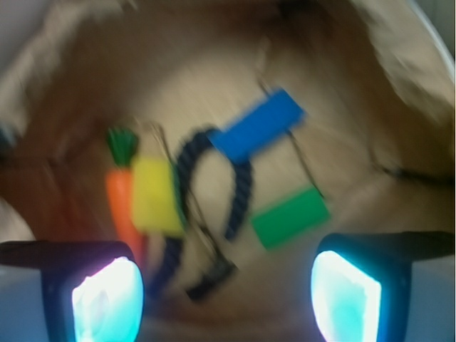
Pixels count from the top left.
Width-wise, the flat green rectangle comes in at 3.2 centimeters.
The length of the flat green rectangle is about 6.2 centimeters.
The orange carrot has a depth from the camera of 18.6 centimeters.
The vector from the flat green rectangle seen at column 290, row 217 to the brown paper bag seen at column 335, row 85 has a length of 11.8 centimeters.
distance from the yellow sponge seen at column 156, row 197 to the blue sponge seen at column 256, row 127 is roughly 8.8 centimeters
